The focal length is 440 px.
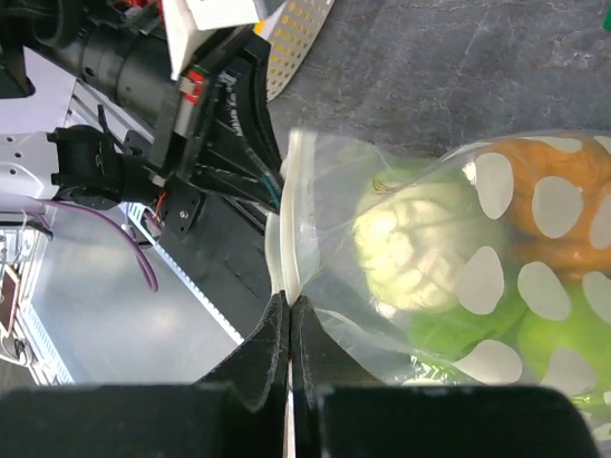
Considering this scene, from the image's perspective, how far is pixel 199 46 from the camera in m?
0.231

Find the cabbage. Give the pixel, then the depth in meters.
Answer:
(423, 237), 0.215 meters

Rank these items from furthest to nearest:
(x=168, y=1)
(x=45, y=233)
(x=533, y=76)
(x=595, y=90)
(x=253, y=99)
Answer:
(x=45, y=233)
(x=533, y=76)
(x=595, y=90)
(x=253, y=99)
(x=168, y=1)

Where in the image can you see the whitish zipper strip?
(287,254)

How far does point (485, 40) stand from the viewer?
0.348 m

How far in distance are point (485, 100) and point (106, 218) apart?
1.836 ft

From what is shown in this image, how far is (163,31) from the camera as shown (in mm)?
262

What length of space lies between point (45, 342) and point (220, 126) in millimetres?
773

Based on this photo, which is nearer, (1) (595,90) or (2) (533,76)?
(1) (595,90)

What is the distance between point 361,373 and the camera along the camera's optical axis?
0.268 feet

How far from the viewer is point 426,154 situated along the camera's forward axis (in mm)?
375

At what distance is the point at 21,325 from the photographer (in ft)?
2.953

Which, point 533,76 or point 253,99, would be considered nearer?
point 253,99

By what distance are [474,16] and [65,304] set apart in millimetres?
776

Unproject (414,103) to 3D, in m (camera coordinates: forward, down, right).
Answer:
(0.382, -0.109, 0.094)

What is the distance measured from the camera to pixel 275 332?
0.346 ft

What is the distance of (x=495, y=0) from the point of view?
34.4 centimetres

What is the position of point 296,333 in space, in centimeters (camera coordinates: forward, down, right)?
(10.6, 2.6, -0.2)

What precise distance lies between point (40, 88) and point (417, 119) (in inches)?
26.11
